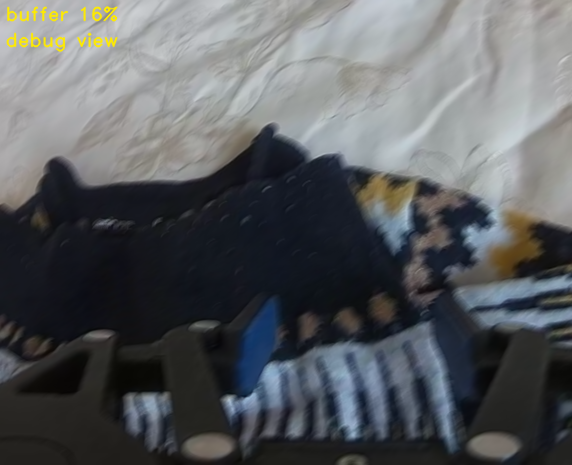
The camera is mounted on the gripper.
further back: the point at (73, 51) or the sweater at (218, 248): point at (73, 51)
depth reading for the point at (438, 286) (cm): 18
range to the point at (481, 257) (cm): 18
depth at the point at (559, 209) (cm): 17
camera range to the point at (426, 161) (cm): 21
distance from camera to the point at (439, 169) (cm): 21
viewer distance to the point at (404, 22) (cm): 25
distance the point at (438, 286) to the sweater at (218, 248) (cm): 10
